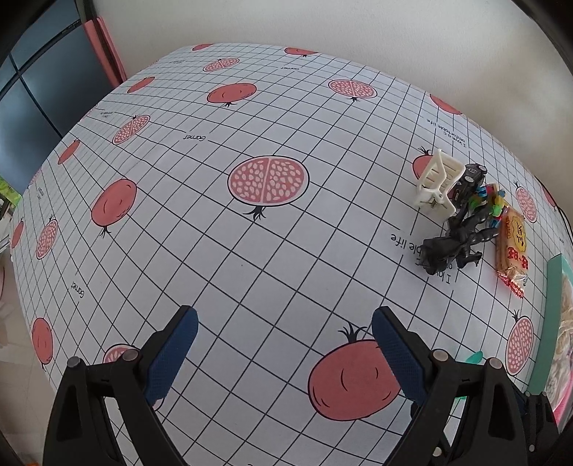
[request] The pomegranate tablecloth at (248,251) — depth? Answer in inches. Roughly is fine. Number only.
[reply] 7
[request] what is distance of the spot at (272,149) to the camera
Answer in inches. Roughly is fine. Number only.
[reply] 9
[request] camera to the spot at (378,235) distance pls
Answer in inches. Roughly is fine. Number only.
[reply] 7
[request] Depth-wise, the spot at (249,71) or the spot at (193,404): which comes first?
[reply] spot at (193,404)
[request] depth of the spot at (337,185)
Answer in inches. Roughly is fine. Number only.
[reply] 8
